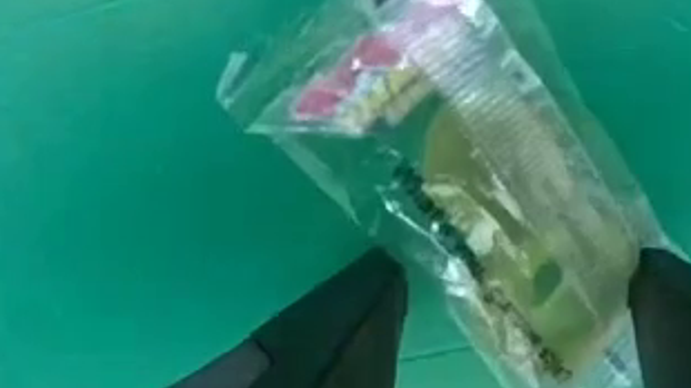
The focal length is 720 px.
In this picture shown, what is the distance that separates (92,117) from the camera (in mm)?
105

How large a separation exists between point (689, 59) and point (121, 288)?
0.299 ft

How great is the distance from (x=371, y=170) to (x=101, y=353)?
5.0 centimetres

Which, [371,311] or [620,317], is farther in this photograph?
[620,317]

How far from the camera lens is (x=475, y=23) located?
96 mm

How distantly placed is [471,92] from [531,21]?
1.4 cm

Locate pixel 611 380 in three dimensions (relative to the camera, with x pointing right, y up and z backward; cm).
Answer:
(4.3, -3.0, -11.4)

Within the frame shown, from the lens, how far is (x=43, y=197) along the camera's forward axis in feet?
0.35

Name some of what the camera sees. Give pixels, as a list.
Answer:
- clear greenish candy (455, 159)

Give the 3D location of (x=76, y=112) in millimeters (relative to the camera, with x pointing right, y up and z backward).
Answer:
(-37, 11, -104)

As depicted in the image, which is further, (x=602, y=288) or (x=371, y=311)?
(x=602, y=288)

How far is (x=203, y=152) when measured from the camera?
10.6cm

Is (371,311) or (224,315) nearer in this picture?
(371,311)

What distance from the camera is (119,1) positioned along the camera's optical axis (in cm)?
10.0

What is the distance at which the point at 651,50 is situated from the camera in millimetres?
101

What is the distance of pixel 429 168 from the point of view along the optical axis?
102 millimetres

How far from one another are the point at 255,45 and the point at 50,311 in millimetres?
50

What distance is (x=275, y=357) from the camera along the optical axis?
0.236 ft
